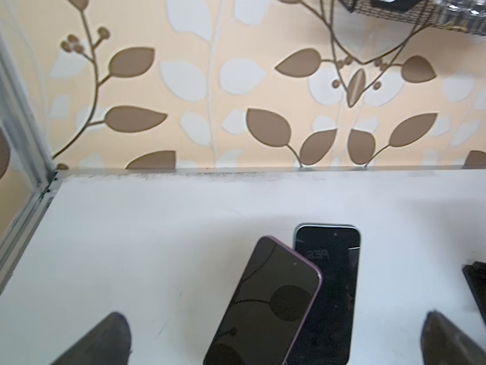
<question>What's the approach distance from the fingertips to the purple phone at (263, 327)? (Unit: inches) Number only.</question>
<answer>4.6</answer>
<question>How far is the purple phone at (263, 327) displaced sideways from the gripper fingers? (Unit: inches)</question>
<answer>0.5 left</answer>
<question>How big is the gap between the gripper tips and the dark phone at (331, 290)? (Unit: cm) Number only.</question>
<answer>23.3</answer>
